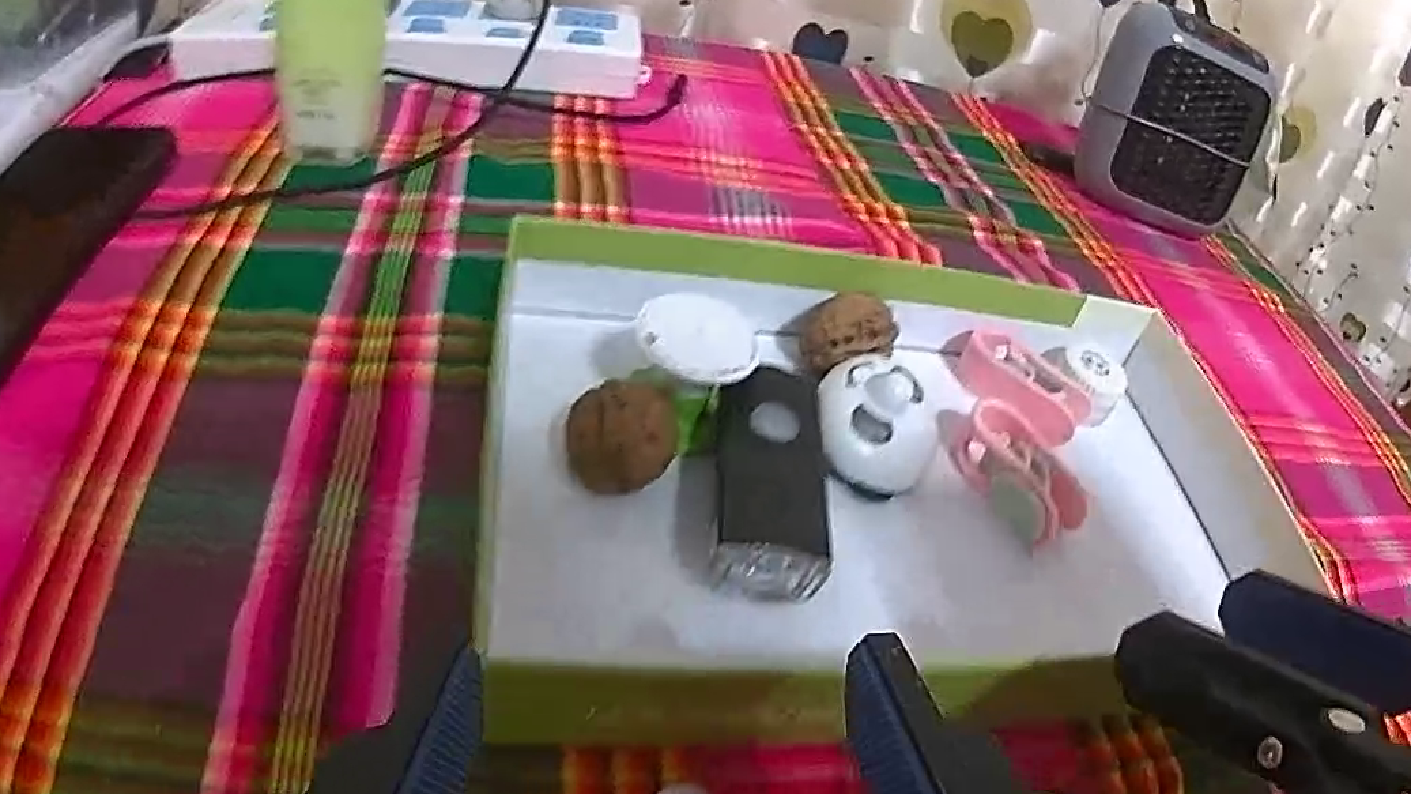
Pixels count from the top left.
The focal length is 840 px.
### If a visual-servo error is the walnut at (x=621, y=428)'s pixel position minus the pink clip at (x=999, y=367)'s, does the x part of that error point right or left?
Left.

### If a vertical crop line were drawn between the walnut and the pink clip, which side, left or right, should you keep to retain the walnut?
Left.

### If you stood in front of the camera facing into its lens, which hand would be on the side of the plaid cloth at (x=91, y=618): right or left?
Right.

